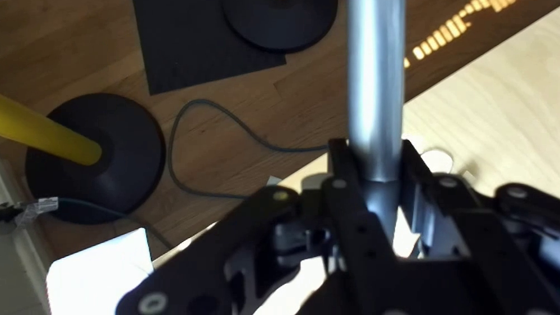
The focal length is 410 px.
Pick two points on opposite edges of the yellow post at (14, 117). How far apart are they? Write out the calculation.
Real size ≈ 6.2 cm
Edge pixels: (5, 137), (21, 104)
Apparent size = √((21 - 5)² + (137 - 104)²) = 37 px
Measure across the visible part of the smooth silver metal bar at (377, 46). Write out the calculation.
Real size ≈ 1.9 cm
Edge pixels: (348, 46), (404, 46)
Apparent size = 404 - 348 = 56 px
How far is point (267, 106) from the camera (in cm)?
118.3
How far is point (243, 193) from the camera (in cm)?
112.1
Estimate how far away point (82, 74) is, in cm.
119.0
